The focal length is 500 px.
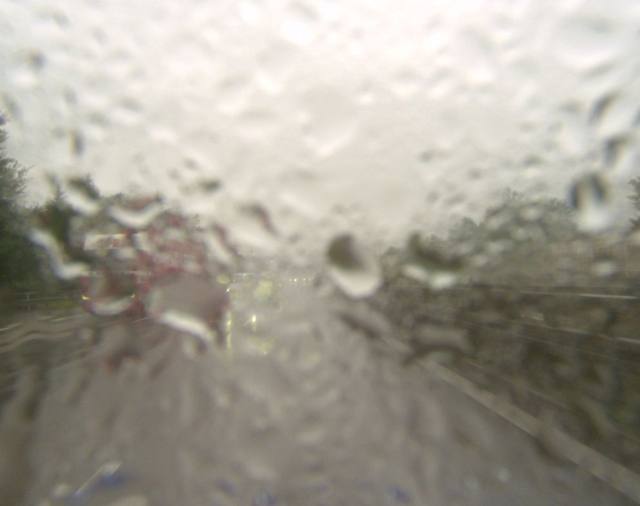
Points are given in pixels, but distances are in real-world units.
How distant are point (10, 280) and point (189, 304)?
12778 mm

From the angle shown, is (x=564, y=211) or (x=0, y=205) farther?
(x=564, y=211)

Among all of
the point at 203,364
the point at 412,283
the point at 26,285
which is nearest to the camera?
the point at 203,364

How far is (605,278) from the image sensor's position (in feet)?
131

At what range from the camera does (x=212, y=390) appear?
7323 millimetres

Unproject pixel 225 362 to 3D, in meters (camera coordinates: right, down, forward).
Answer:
(-1.76, 2.00, 8.88)

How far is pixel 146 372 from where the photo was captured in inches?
349

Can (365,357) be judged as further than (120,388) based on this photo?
Yes

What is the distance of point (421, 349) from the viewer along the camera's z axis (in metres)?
11.9

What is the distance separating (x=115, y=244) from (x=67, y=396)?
16.0 meters

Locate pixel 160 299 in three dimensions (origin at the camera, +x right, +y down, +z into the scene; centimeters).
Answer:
(-827, 243, 2504)

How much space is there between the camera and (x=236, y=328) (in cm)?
1630

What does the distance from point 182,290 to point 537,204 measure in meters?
59.1

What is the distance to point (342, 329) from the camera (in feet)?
50.4

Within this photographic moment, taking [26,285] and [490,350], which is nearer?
[490,350]

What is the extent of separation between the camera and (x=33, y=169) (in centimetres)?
3357

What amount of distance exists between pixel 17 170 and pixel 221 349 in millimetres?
31749

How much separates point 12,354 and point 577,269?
42.8 metres

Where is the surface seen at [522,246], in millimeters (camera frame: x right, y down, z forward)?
(26271, -589, 68604)

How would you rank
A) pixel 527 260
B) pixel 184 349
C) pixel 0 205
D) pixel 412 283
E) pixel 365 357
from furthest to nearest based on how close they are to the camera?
pixel 527 260 > pixel 0 205 > pixel 412 283 > pixel 184 349 > pixel 365 357

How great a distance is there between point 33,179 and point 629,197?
183 feet

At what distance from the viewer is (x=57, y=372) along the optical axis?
879cm

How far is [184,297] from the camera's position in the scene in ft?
91.3
